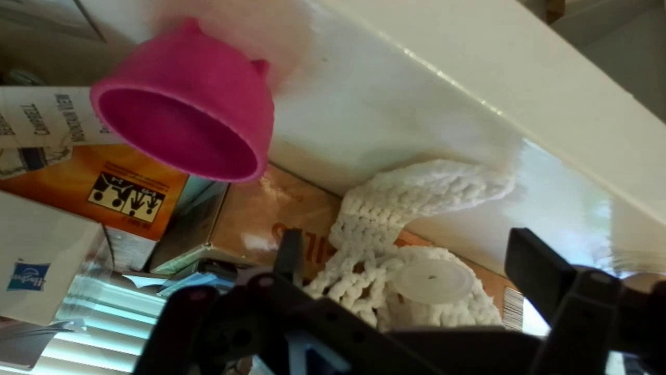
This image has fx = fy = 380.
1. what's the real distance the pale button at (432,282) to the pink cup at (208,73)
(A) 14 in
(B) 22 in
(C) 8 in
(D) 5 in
(D)
